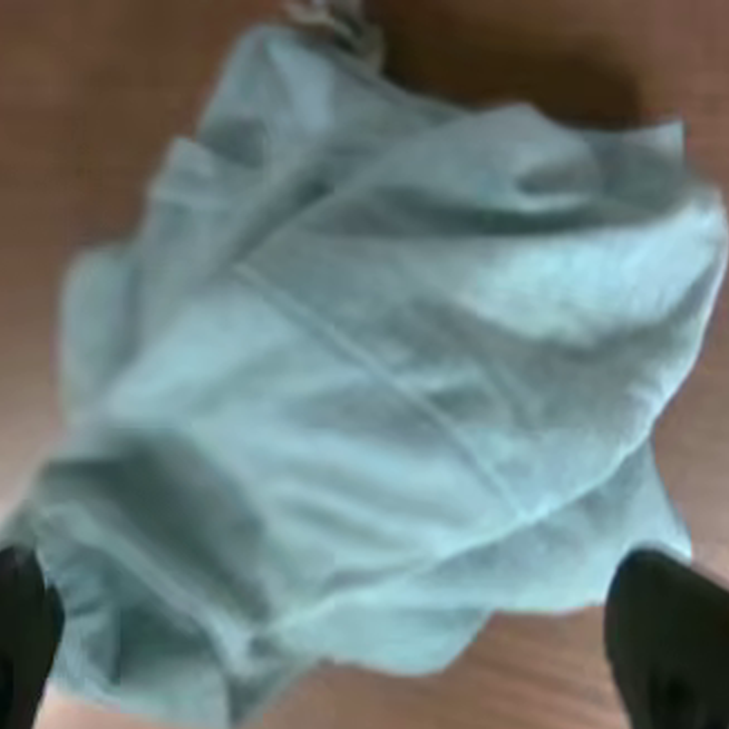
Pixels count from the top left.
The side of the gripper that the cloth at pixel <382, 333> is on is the right.
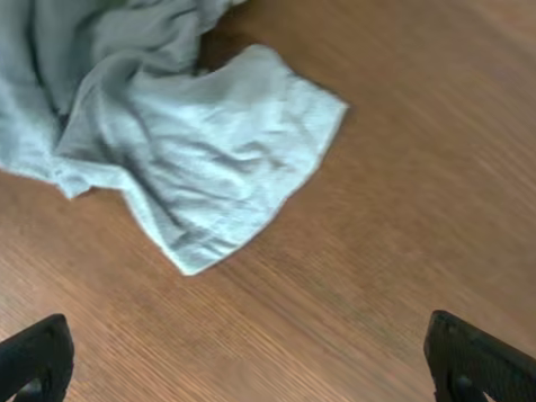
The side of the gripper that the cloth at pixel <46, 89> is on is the left.
